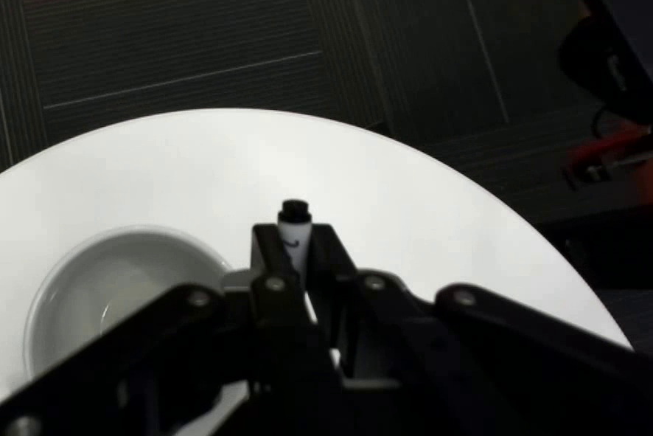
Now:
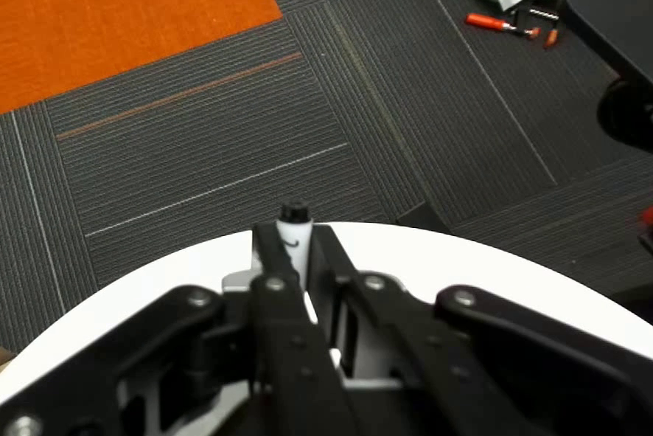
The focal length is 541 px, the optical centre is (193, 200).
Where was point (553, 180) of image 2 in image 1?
[506, 118]
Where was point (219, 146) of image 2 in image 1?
[191, 35]
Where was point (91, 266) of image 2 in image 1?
[46, 139]
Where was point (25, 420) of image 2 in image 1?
on the gripper
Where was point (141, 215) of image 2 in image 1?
[103, 94]
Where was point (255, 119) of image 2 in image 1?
[232, 12]
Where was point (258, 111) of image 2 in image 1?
[237, 4]
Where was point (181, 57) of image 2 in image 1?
out of view
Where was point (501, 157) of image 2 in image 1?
[464, 88]
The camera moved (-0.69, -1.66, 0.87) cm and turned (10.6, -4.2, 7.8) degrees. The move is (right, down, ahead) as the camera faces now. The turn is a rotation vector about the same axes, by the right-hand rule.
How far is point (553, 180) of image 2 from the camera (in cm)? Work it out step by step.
In image 1: (506, 118)
Lens distortion: small
Corrected for the turn = (506, 118) rotated by (-10.6, 4.2, -7.8) degrees = (547, 172)
Parallax in y = 172 − 180 = -8 px, too small to triangulate
Depth by eye ≈ 107.7 cm
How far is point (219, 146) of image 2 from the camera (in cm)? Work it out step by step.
In image 1: (191, 35)
Lens distortion: small
Corrected for the turn = (191, 35) rotated by (-10.6, 4.2, -7.8) degrees = (215, 138)
Parallax in y = 138 − 146 = -8 px, too small to triangulate
Depth by eye ≈ 115.4 cm
